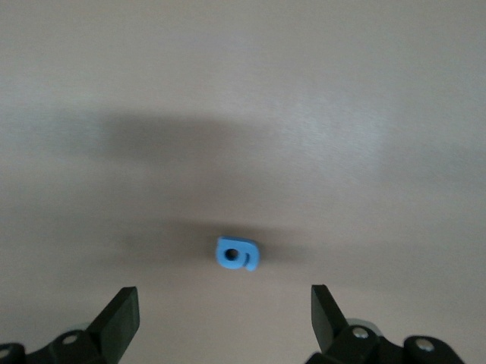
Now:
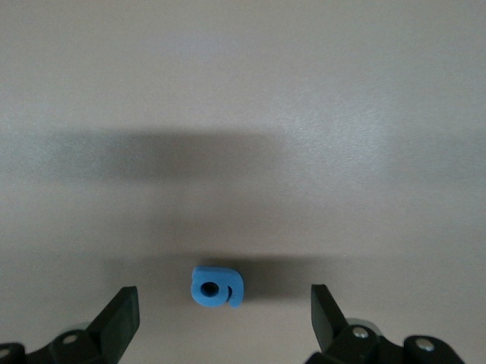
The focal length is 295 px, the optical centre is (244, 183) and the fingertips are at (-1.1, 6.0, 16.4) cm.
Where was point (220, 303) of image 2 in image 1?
[239, 266]
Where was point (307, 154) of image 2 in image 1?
[317, 151]
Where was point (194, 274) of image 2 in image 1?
[220, 241]
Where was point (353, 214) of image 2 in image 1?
[351, 203]
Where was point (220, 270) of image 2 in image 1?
[241, 239]
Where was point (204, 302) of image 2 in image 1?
[226, 265]
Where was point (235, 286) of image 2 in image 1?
[252, 253]
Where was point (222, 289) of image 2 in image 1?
[241, 255]
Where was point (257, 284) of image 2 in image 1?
[270, 253]
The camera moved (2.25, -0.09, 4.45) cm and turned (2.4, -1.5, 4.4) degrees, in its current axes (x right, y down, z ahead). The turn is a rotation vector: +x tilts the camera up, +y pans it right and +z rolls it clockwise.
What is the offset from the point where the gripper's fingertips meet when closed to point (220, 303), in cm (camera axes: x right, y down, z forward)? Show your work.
Same point in image 1: (239, 266)
Lens distortion: small
With the camera's turn undone = (239, 266) rotated by (-2.4, 1.5, -4.4) degrees = (254, 279)
Shift in x = 254 − 220 = 34 px
Pixels from centre = 254 − 244 = 10 px
Depth = (focal length × move right − pixels from centre × move ahead) / shift = (295 × 2.25 − 10 × 4.45) / 34 = (663.75 − 44.5) / 34 = 619.25 / 34 = 18.2 cm
Right of the camera = (x − centre x) × depth / focal length = (220 − 244) × 18.2 / 295 = -1.5 cm
Down from the camera = (y − centre y) × depth / focal length = (303 − 183) × 18.2 / 295 = 7.4 cm
Offset = (right, down, depth) − fingertips = (-1.5, 7.4, 18.2) − (-1.1, 6.0, 16.4) = (-0.4, 1.4, 1.8) cm
Between the fingers? no
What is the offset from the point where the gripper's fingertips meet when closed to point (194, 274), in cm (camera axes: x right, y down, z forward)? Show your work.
Same point in image 1: (220, 241)
Lens distortion: small
With the camera's turn undone = (220, 241) rotated by (-2.4, 1.5, -4.4) degrees = (233, 255)
Shift in x = 233 − 194 = 39 px
Pixels from centre = 233 − 244 = -11 px
Depth = (focal length × move right − pixels from centre × move ahead) / shift = (295 × 2.25 − (-11) × 4.45) / 39 = (663.75 − (-48.95)) / 39 = 712.7 / 39 = 18.3 cm
Right of the camera = (x − centre x) × depth / focal length = (194 − 244) × 18.3 / 295 = -3.1 cm
Down from the camera = (y − centre y) × depth / focal length = (274 − 183) × 18.3 / 295 = 5.6 cm
Offset = (right, down, depth) − fingertips = (-3.1, 5.6, 18.3) − (-1.1, 6.0, 16.4) = (-2.0, -0.4, 1.9) cm
Between the fingers? no
